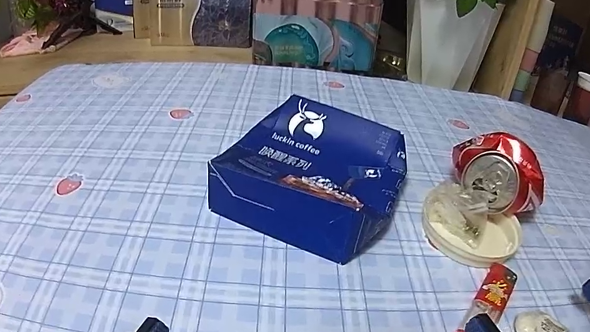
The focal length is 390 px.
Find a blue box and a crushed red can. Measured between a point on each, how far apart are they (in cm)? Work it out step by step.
Blue box: pixel (315, 177), depth ≈ 31.5 cm
Crushed red can: pixel (495, 166), depth ≈ 29.2 cm
Offset across the image ≈ 15.0 cm
Depth offset = 31.5 − 29.2 = 2.3 cm
Straight-line distance = √(offset across the image² + depth offset²) = √(15.0² + 2.3²) = 15.2 cm
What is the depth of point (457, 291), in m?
0.257
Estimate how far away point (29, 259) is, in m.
0.222
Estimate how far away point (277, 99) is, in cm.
46.7
